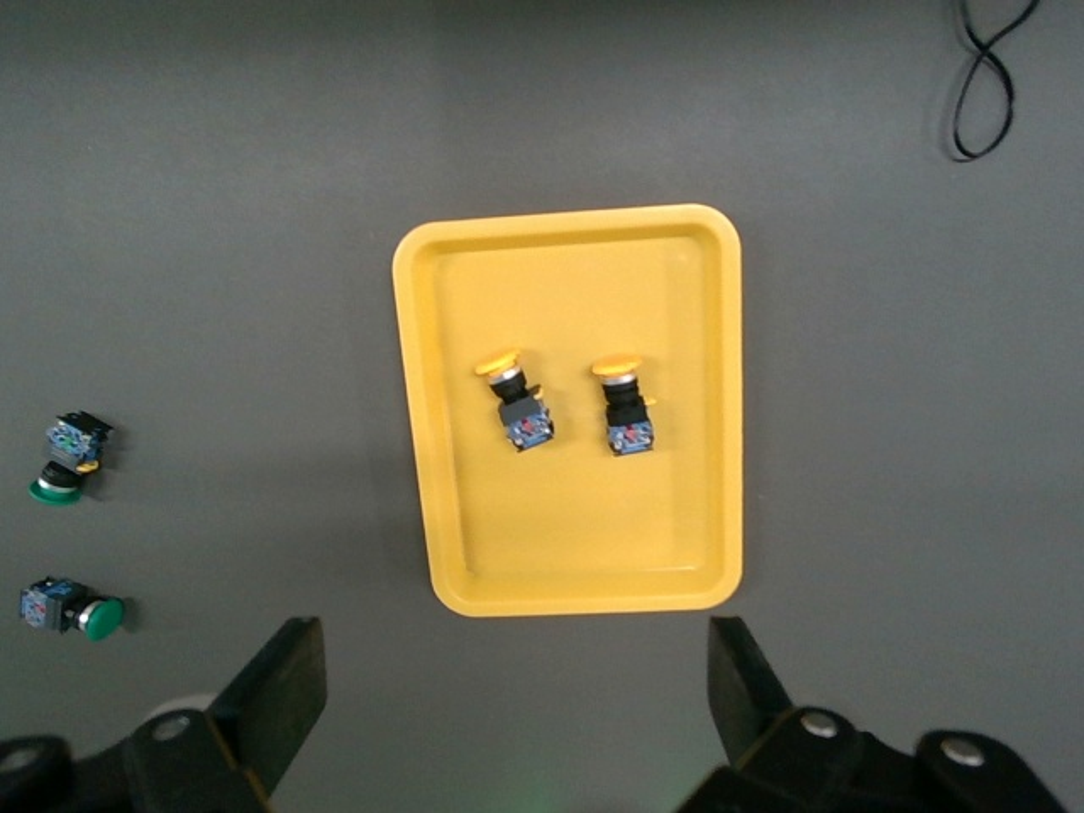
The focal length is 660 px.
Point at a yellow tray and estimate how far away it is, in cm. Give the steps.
Pixel: (563, 525)
Opposite edges: (564, 213), (580, 612)
Span in pixels = sqrt((580 - 564)^2 + (612 - 213)^2) = 399 px
Physical span ≈ 33.5 cm
Distance from the camera = focal length * physical span / span in pixels = 660 * 33.5 / 399 = 55.4 cm
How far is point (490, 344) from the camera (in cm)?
54.3
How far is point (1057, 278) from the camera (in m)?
0.50
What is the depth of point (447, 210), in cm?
52.2
